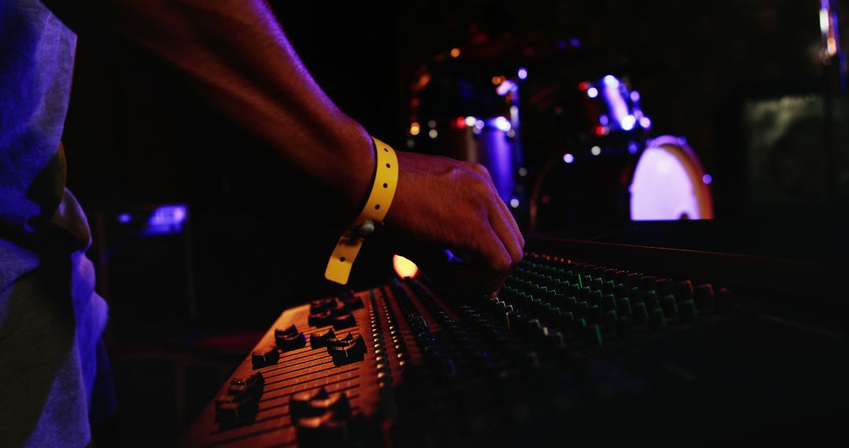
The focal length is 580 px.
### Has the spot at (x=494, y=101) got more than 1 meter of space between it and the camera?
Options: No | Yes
Yes

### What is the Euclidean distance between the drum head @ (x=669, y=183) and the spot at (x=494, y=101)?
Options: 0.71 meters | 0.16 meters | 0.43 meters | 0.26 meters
0.71 meters

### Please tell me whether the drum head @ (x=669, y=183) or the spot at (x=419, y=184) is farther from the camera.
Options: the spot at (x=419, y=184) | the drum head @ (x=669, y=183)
the drum head @ (x=669, y=183)

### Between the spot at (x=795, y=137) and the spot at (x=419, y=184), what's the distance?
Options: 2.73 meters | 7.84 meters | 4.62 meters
2.73 meters

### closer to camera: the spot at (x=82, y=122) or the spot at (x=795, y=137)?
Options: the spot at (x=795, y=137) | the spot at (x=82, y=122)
the spot at (x=82, y=122)

